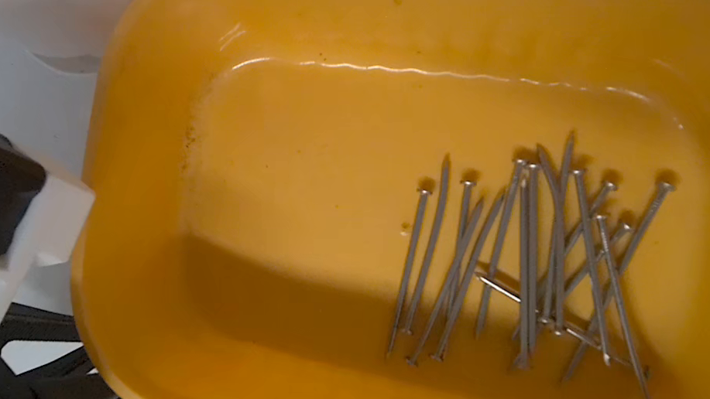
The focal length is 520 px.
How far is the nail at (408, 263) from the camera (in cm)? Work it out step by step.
Real size ≈ 7.0 cm
Opposite edges: (391, 352), (424, 188)
Size in pixels = √((424 - 391)² + (352 - 188)²) = 167 px
Distance from the camera = focal length × real size / size in pixels = 520 × 7.0 / 167 = 21.8 cm
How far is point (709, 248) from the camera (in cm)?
19.9
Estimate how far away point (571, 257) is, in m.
0.216
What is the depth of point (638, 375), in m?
0.203
